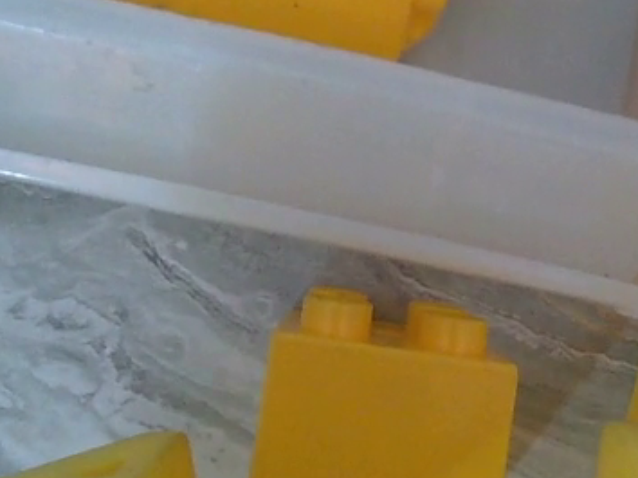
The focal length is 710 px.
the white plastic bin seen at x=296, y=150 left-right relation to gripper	Left
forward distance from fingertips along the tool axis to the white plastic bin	0.7cm
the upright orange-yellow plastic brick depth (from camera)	8.8cm
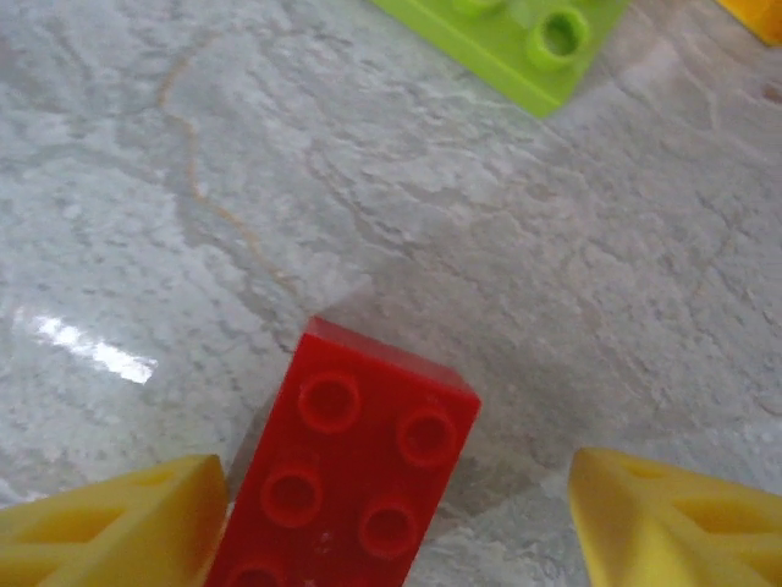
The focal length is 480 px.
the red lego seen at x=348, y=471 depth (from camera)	7.6cm
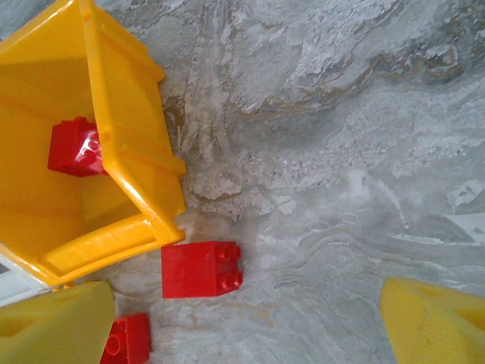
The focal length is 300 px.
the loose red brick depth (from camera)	17.4cm
